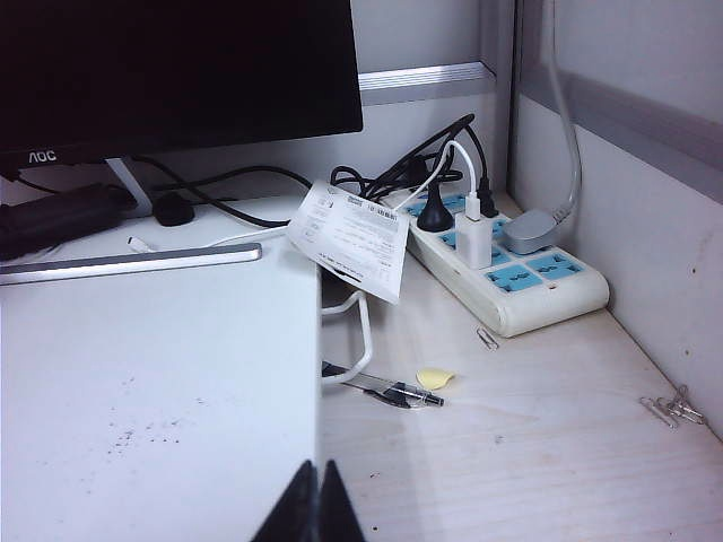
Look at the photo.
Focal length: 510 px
Trimming the image upward from its lower edge, which of the pen at (390,392) or the paper tag at (351,239) is the last to be trimmed off?
the paper tag
If this photo were flipped horizontally, which side would the power strip at (508,265) be on, left or right?
left
If this image were shown on a transparent display and viewed from its back, is the power strip at (508,265) to the right or left of the paper tag at (351,239)?
left
